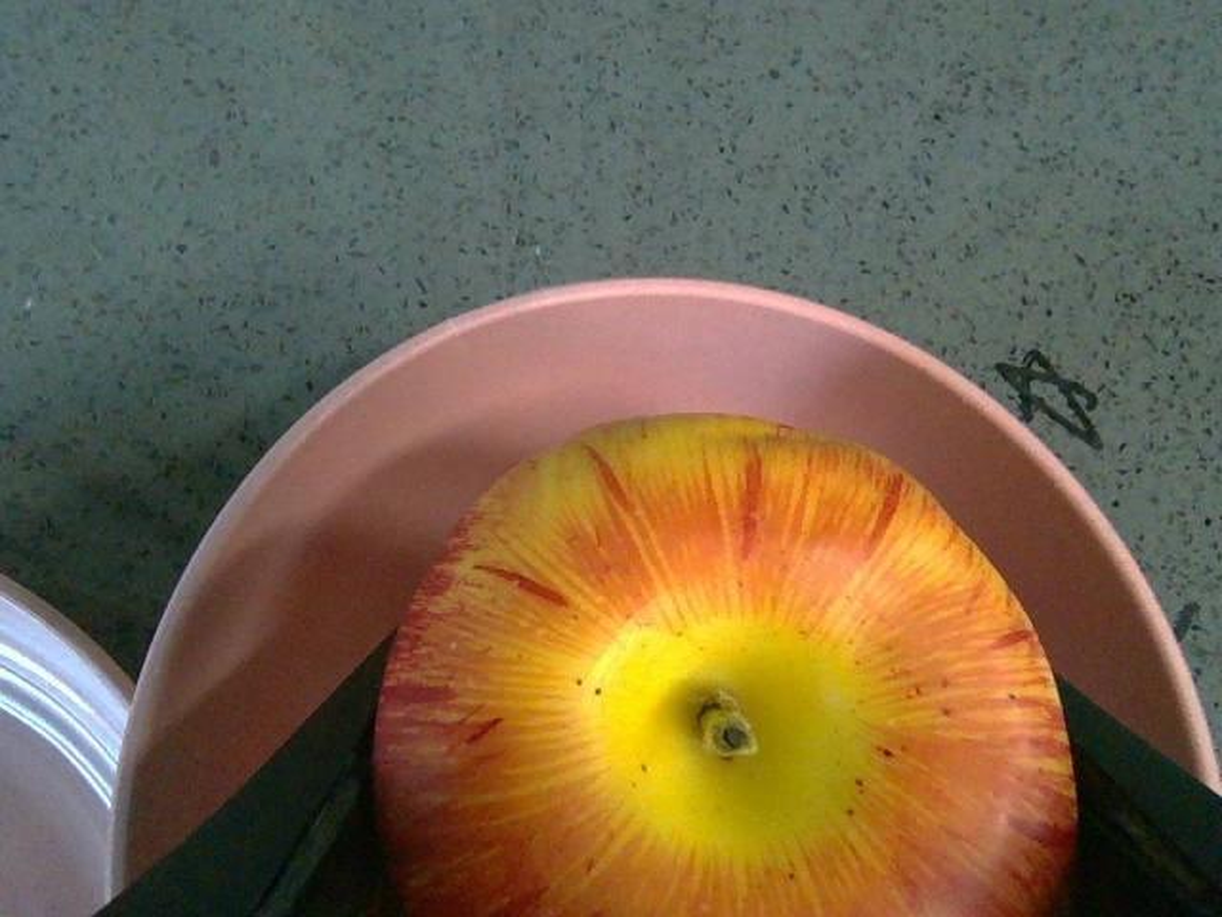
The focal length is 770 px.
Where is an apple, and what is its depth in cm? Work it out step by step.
Location: (711, 669)
Edges: (388, 665), (1047, 665)
Span in pixels = 1047 − 388 = 659 px
Real span ≈ 6.1 cm
Distance from the camera = focal length × real span / span in pixels = 770 × 6.1 / 659 = 7.1 cm
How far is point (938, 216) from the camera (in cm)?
19.3
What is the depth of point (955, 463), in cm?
11.5
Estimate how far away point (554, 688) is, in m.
0.065
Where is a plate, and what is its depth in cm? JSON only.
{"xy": [302, 574], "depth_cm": 10.9}
